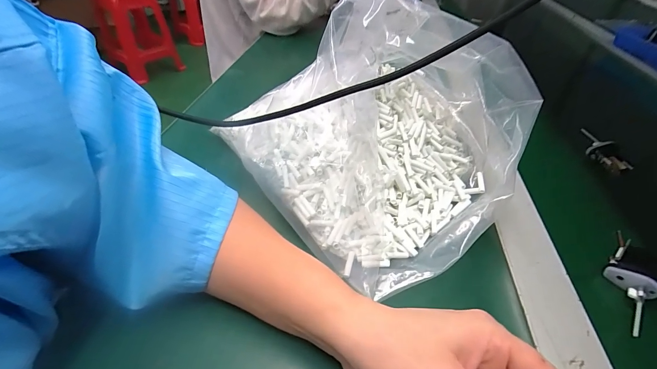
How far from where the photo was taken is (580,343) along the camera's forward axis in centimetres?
22.9

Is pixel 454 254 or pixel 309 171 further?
pixel 309 171

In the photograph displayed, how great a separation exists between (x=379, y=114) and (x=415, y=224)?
118 millimetres

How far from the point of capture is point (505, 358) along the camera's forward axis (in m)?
0.162

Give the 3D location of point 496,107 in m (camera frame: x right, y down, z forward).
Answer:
(0.165, -0.076, 0.308)

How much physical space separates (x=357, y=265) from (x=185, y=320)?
0.138 metres

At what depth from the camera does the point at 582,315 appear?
0.799 ft

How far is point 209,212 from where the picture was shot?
21.7 cm

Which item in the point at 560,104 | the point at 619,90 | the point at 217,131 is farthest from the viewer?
the point at 560,104

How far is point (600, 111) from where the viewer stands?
1.086 m

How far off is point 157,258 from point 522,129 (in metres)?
0.317

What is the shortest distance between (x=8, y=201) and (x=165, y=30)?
93.34 inches

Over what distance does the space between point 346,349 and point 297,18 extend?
751 millimetres

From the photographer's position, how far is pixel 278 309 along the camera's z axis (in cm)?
19.9

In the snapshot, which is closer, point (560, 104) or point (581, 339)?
point (581, 339)

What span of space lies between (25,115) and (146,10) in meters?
2.469

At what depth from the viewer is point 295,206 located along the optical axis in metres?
0.285

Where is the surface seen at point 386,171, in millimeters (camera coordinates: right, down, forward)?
(56, -13, 300)

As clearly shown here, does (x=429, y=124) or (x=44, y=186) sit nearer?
(x=44, y=186)

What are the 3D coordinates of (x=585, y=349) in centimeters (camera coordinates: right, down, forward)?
(18.5, 11.9, 22.5)

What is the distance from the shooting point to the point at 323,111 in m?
0.311

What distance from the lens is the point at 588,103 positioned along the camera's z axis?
111.3 centimetres

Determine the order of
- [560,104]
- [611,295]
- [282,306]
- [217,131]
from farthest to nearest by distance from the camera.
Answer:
[560,104] > [217,131] > [611,295] > [282,306]
